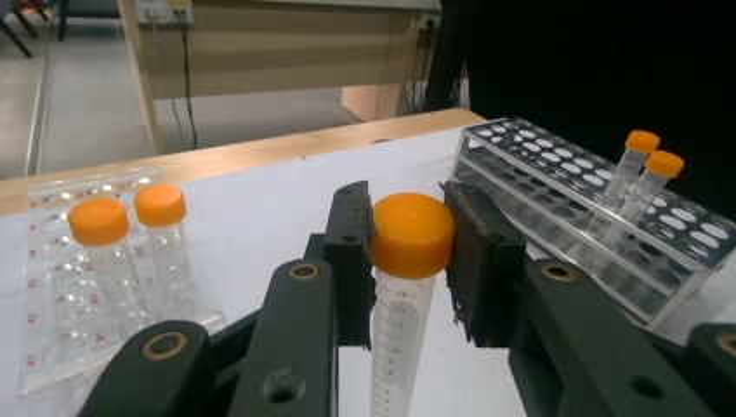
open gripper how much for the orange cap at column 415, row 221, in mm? 19
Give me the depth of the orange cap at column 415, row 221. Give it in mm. 99
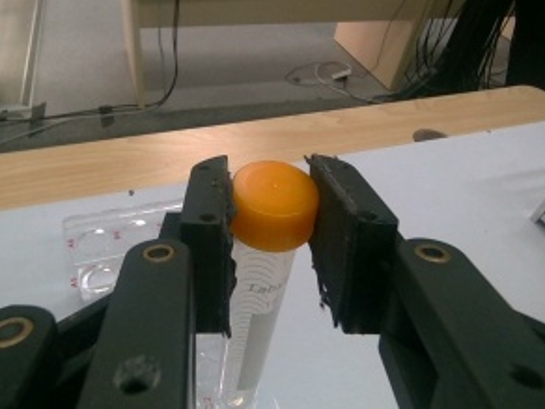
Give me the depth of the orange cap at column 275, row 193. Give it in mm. 96
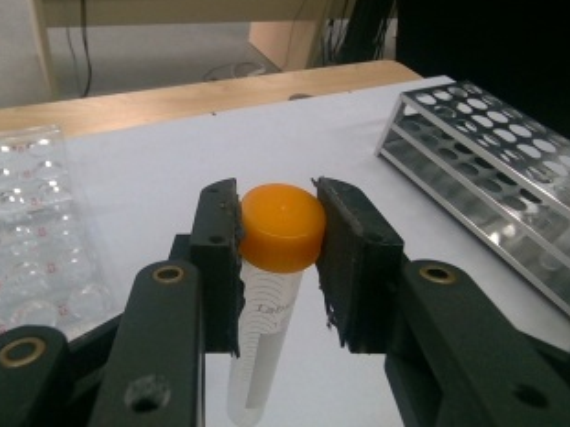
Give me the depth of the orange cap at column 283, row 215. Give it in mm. 95
